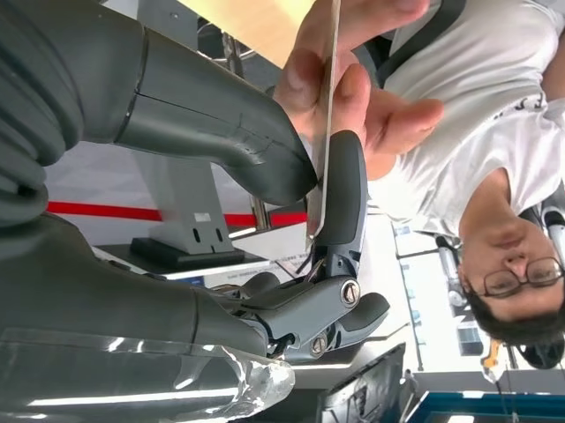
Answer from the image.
The surface at (498,192) appears at a camera distance of 795 mm.
From the lens, the surface at (476,162) is about 810 mm away.
From the lens, the surface at (482,68) is about 770 mm away.
In this image, the depth of the surface at (497,35) is roughly 740 mm.
The depth at the surface at (513,166) is 807 mm.
